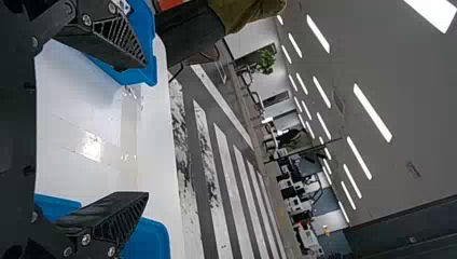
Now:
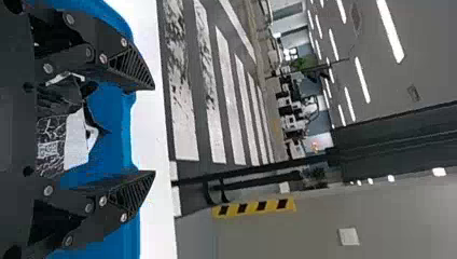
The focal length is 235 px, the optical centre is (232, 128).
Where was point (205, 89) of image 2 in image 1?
[208, 187]
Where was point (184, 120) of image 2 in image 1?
[190, 226]
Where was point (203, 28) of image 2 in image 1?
[202, 128]
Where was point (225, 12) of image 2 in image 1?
[221, 108]
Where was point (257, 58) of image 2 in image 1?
[253, 144]
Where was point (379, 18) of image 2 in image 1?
[360, 104]
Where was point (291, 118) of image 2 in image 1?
[295, 200]
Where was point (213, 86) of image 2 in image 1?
[216, 182]
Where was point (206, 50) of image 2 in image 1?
[207, 147]
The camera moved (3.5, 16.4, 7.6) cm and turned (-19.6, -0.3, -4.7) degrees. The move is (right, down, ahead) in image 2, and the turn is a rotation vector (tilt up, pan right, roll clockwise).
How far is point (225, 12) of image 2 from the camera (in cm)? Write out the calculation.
Same point in image 1: (221, 108)
Lens distortion: small
Corrected for the turn = (221, 108) rotated by (19.6, 0.3, 4.7) degrees = (227, 20)
Shift in y = 20 - 12 = 8 px, too small to triangulate
Depth by eye ≈ 460.8 cm
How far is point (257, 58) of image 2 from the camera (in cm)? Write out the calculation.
Same point in image 1: (253, 144)
Lens distortion: small
Corrected for the turn = (253, 144) rotated by (19.6, 0.3, 4.7) degrees = (257, 64)
Shift in y = 64 - 58 = 6 px, too small to triangulate
Depth by eye ≈ 684.9 cm
